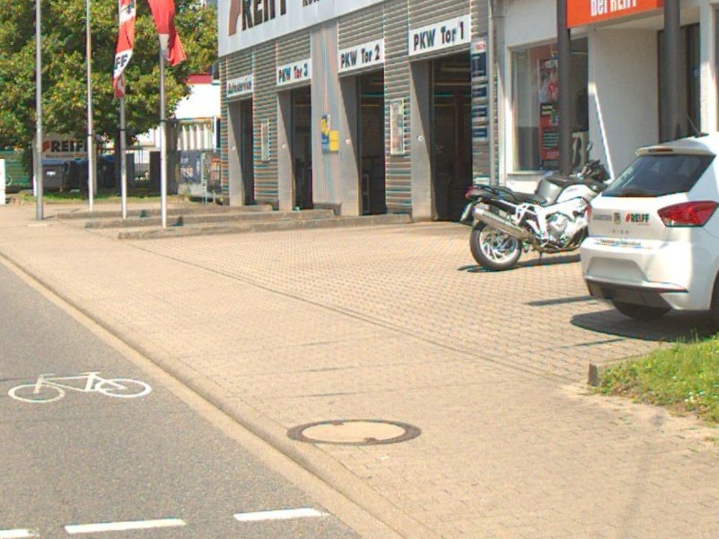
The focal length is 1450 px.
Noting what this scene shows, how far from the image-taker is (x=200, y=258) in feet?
69.6

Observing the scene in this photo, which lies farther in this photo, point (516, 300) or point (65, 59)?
point (65, 59)

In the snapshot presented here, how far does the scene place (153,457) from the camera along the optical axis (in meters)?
7.66

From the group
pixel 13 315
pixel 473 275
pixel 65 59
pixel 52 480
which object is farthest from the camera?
pixel 65 59

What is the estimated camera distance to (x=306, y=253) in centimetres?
2094

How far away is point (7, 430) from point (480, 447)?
9.19 feet

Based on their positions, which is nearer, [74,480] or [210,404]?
[74,480]

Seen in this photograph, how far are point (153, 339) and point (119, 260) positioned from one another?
30.9ft

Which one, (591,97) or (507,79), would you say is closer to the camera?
(591,97)

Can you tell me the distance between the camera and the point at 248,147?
142ft

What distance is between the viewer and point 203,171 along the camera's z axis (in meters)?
47.0

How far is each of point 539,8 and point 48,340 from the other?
1275 centimetres

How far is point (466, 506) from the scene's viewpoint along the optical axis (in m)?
6.53

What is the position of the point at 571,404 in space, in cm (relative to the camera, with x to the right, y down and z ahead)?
(123, 75, 865)

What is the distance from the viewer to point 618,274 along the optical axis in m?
11.3

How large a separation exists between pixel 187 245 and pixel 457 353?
13639mm

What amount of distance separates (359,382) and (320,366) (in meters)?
0.84

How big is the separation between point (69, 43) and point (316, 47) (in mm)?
16866

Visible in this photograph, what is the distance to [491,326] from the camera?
40.6ft

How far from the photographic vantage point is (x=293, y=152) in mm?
37492

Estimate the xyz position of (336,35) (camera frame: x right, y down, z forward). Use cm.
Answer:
(-54, -507, 3284)

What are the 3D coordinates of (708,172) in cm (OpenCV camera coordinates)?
(250, -67, 1065)

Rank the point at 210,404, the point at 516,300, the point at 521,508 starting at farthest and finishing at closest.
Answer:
the point at 516,300 → the point at 210,404 → the point at 521,508
